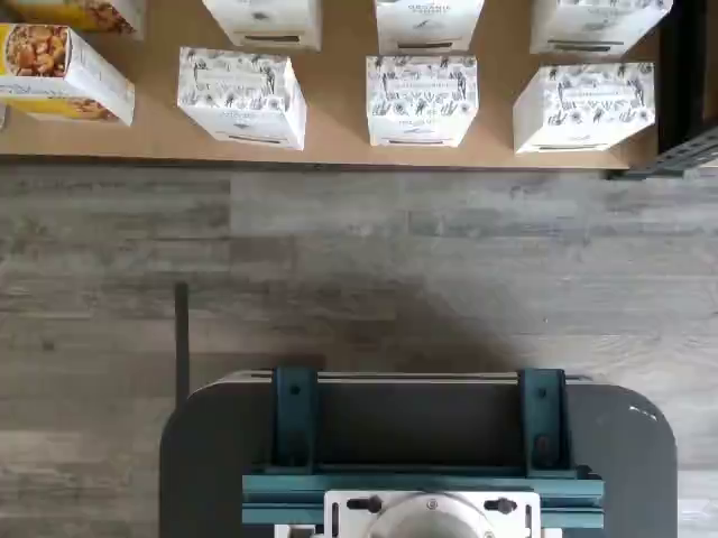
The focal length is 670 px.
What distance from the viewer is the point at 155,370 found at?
1.003 m

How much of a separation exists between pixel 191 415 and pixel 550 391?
1.140 ft

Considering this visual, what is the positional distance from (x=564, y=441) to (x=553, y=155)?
1.439ft

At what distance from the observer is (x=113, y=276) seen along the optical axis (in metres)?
1.003

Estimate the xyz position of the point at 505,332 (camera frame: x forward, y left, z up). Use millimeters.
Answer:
(984, -199, -74)

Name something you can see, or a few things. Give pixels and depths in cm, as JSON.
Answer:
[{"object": "yellow carton", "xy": [61, 72], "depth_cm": 73.9}, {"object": "grey wood-look floor", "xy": [359, 257], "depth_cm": 99.0}]

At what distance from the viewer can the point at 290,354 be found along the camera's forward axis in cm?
99.6

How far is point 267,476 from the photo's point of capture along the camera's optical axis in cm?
60.3

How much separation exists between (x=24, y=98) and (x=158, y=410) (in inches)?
18.27

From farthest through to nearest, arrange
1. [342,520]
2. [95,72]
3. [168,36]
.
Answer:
[168,36] > [95,72] > [342,520]

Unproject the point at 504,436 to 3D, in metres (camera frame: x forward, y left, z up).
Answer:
(0.659, -0.132, -0.151)

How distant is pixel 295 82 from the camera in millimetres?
793

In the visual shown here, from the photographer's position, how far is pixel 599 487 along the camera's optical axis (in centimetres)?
59.5

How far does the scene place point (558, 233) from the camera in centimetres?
97.9

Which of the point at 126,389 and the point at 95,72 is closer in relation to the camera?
the point at 95,72

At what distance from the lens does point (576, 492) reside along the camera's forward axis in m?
0.594

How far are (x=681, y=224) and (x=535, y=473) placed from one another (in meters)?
0.537

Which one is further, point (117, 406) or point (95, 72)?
point (117, 406)
